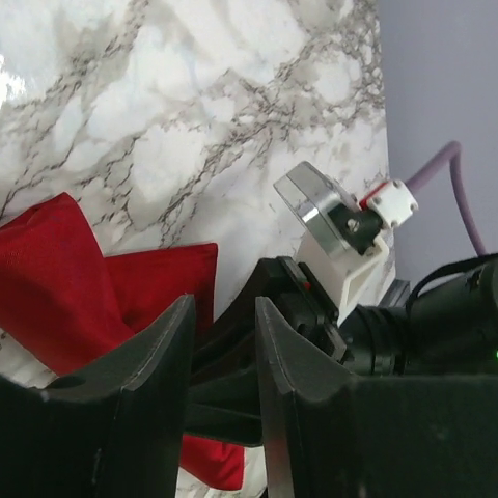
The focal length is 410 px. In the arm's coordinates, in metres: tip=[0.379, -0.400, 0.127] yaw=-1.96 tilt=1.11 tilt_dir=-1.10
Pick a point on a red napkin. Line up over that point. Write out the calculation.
Red napkin: pixel (36, 275)
Where the gripper would land: (88, 279)
Gap right in the picture ≈ -0.029 m
Gap up in the picture ≈ 0.007 m
Picture right, in the arm's axes = (cos(yaw), sin(yaw)) = (cos(-1.96), sin(-1.96)) = (-0.379, -0.925)
Picture up, in the arm's axes = (-sin(yaw), cos(yaw)) = (0.925, -0.379)
Move = gap right * picture right + gap up * picture up = -0.029 * (-0.379, -0.925) + 0.007 * (0.925, -0.379) = (0.017, 0.024) m
Target = tip + move = (0.379, -0.400) + (0.017, 0.024) = (0.396, -0.376) m
Distance to move = sqrt(0.017^2 + 0.024^2) = 0.029 m
Lined up to begin with (within 0.02 m)? 0.029 >= 0.02, so no
